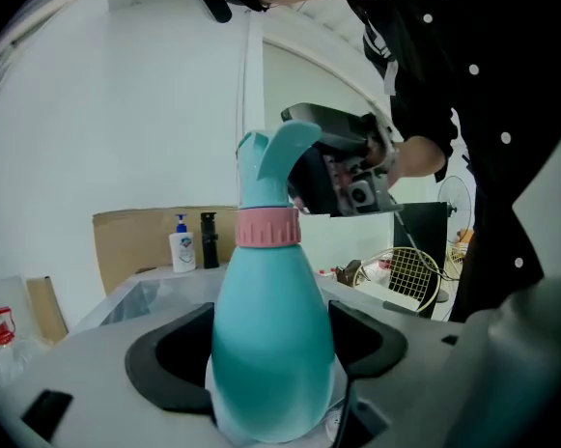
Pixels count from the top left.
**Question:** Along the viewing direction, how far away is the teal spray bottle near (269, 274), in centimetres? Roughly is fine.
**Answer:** 6

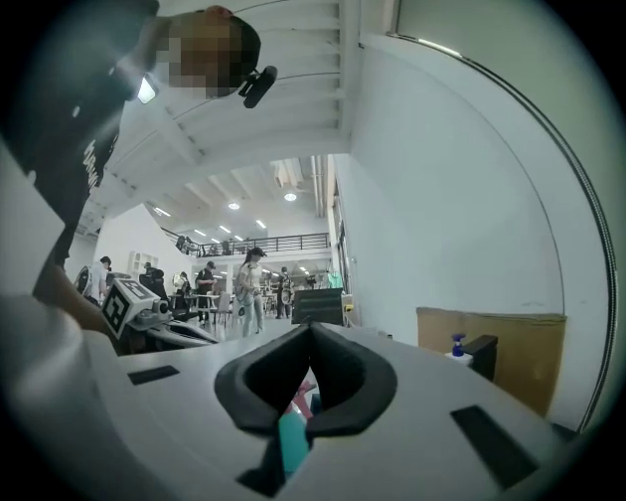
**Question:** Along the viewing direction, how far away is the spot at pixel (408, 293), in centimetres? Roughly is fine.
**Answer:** 74

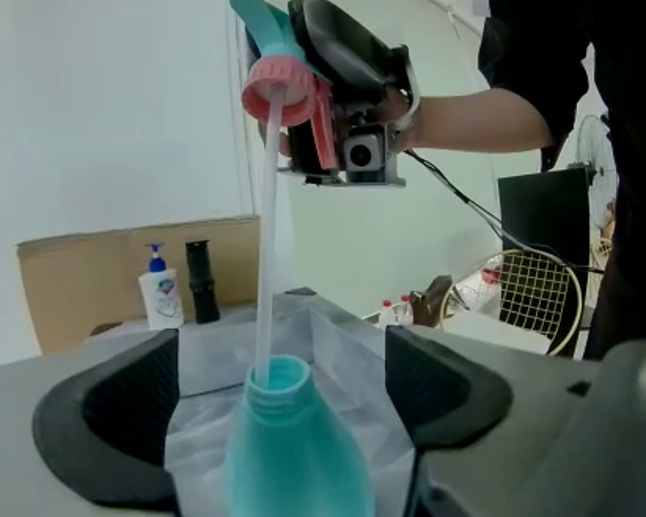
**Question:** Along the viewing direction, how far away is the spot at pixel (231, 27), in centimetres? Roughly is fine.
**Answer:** 44

